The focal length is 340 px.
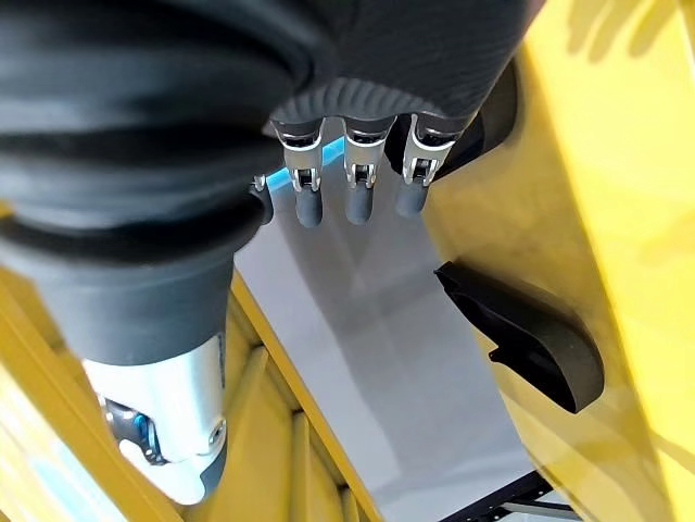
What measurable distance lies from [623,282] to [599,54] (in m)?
0.159

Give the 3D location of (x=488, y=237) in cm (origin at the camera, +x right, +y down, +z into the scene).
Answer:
(18.7, -4.7, 40.8)

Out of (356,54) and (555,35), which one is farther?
(555,35)

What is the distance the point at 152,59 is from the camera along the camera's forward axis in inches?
1.57

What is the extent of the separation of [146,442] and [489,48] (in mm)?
109

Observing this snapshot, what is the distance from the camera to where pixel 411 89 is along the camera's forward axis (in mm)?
76

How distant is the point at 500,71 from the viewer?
0.080m

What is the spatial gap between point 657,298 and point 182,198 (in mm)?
309

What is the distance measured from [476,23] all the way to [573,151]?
23.0cm

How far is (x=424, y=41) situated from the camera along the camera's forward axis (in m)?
0.064

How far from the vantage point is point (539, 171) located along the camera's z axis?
278 millimetres

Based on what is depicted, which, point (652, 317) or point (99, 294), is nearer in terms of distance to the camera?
point (99, 294)

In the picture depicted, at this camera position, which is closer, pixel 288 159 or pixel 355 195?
pixel 288 159

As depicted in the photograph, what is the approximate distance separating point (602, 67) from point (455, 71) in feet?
0.614

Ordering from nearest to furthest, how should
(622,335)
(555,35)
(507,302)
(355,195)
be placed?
(355,195), (555,35), (622,335), (507,302)

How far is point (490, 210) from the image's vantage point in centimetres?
37.4

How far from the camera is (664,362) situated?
25.9cm

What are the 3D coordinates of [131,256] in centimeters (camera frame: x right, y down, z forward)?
(-3.0, -0.3, 5.1)

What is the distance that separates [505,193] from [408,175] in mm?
225

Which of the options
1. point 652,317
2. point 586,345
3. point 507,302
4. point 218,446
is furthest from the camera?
point 507,302

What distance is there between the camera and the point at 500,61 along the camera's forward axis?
7.6cm

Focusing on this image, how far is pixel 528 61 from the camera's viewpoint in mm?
234

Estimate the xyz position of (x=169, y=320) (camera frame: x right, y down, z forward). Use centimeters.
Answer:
(-2.9, 0.8, 6.1)
